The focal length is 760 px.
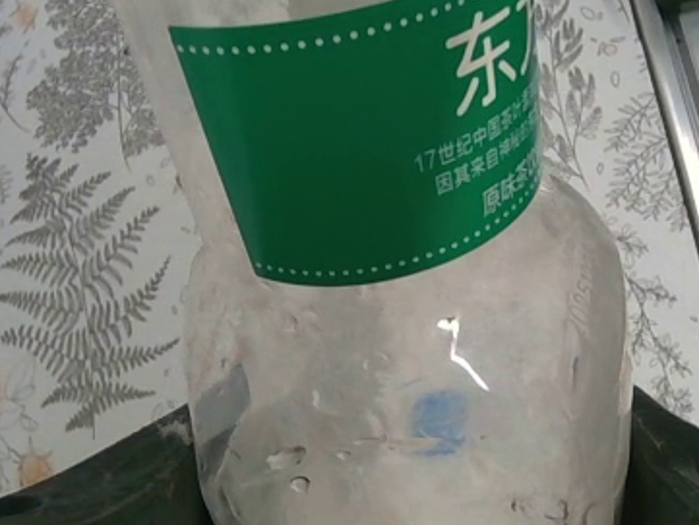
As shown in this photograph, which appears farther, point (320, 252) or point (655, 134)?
point (655, 134)

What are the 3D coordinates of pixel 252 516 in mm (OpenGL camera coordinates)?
(-12, -32, -98)

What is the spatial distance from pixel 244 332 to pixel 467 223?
0.030 m

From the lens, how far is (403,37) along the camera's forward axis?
0.067 m

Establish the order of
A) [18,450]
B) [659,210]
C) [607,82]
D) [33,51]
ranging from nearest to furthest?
[659,210] → [607,82] → [18,450] → [33,51]

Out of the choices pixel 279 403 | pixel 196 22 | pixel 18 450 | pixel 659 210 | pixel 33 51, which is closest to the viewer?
pixel 196 22

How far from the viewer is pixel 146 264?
40.1 cm

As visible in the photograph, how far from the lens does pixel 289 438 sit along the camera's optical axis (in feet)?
0.301

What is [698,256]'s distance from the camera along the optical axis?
12.98 inches

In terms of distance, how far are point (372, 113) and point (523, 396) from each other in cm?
3.8

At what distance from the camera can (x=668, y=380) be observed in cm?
31.7

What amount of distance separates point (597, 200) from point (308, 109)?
302mm

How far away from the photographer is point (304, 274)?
3.20 inches

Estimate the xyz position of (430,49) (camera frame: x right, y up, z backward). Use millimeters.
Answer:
(7, 19, -68)

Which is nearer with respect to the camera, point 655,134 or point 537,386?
point 537,386

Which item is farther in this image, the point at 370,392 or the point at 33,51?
the point at 33,51

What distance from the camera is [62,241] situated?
41.8cm

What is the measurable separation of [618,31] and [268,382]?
337mm

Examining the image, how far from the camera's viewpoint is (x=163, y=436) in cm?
10.4

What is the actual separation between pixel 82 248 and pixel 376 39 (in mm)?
375

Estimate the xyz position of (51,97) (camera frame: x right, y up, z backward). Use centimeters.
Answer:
(-16.7, 9.3, -44.6)

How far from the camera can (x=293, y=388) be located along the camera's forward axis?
8.9cm
